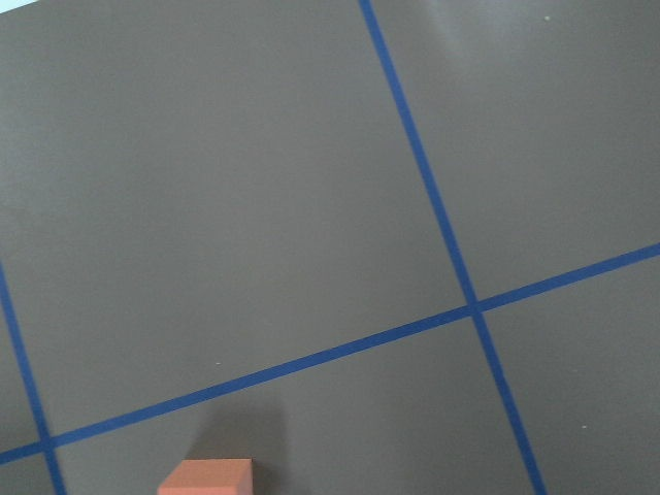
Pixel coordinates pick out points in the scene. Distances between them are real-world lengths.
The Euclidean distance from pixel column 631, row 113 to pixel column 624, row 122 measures 1.0 cm.
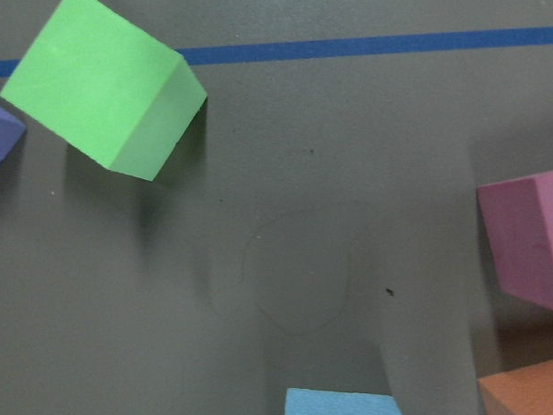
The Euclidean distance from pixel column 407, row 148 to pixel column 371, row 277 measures 7.6 cm.
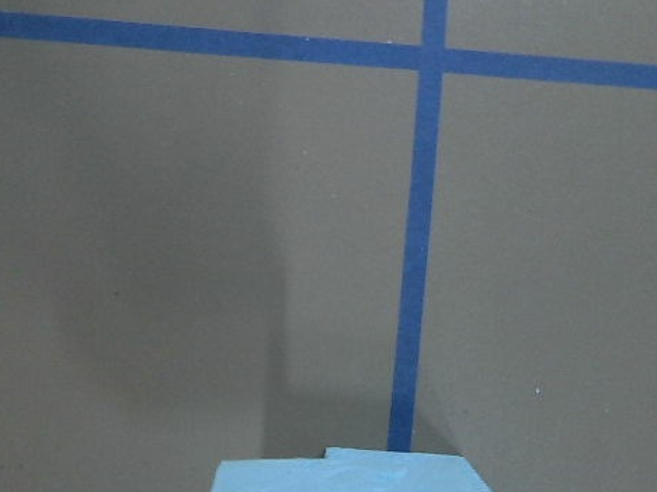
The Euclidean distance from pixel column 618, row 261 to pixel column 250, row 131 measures 16.4 cm.
